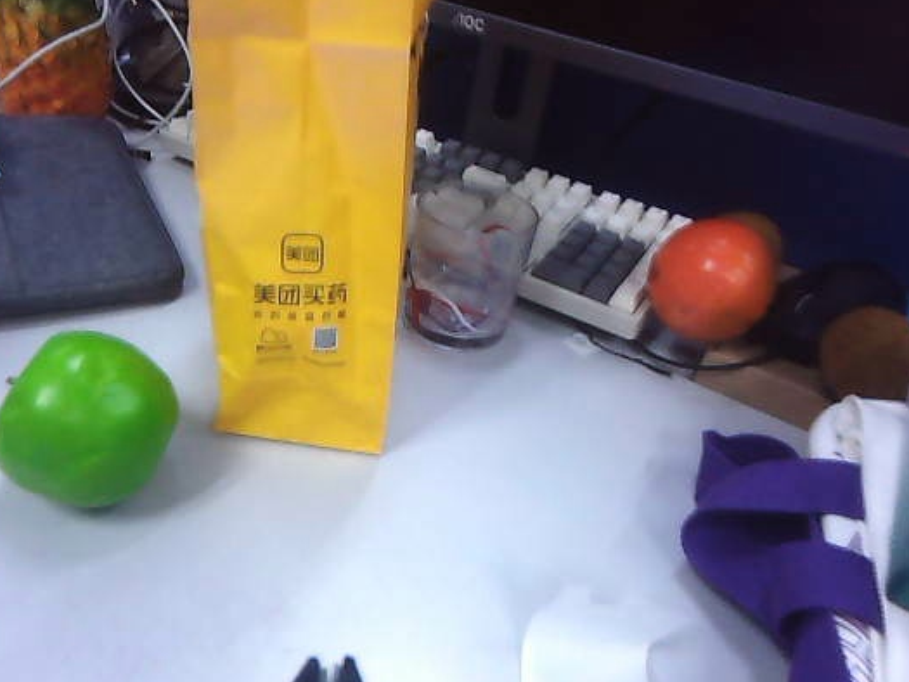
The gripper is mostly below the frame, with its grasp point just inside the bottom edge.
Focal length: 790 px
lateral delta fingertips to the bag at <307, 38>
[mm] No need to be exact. 34 mm left
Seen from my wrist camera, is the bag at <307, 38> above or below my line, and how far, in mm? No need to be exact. 30 mm up
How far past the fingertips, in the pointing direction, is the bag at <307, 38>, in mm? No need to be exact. 265 mm
